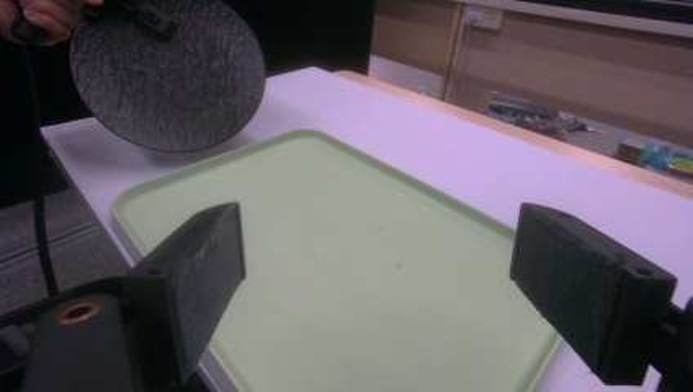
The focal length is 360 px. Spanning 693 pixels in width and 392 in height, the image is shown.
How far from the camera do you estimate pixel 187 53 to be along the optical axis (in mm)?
426

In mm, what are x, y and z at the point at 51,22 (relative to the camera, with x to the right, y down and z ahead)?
(-310, -183, 372)

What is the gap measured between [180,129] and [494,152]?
0.417 m

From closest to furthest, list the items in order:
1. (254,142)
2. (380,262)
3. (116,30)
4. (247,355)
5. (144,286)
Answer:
(144,286) → (247,355) → (380,262) → (116,30) → (254,142)

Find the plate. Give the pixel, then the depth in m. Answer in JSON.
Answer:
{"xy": [167, 69], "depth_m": 0.419}

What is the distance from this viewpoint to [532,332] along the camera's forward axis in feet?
0.876

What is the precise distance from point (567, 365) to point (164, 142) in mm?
453

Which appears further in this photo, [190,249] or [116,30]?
[116,30]

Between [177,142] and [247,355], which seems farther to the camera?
[177,142]

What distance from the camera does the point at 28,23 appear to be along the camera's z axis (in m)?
0.367

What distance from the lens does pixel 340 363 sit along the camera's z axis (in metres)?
0.246

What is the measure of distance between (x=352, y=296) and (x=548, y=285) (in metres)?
0.216

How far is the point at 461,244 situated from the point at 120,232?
0.324 metres

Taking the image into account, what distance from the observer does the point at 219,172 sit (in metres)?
0.421

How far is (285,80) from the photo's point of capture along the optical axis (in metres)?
0.693

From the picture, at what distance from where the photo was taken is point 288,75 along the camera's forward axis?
71.7cm

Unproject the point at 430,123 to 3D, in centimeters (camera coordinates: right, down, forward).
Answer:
(13.6, -11.6, 57.2)

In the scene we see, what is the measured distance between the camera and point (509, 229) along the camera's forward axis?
347 millimetres
